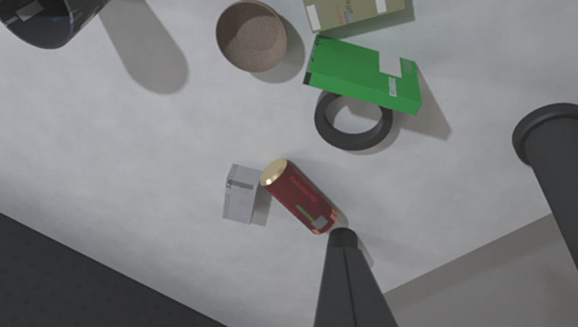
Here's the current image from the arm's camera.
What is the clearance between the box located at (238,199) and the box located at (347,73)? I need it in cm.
22.5
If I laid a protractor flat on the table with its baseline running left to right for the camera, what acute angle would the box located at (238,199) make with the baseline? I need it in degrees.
79
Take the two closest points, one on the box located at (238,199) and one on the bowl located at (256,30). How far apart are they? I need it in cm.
18.4
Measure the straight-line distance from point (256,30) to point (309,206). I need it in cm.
26.2
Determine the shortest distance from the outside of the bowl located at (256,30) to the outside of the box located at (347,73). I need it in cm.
2.8
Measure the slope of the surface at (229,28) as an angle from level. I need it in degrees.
46
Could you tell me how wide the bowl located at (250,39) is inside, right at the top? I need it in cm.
8.2
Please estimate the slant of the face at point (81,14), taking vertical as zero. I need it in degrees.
6
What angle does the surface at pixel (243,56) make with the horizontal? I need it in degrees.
52
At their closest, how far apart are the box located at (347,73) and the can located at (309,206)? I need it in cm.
17.3
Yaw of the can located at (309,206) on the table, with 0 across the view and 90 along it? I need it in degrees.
49
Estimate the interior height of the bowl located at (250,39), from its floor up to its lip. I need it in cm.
2.7
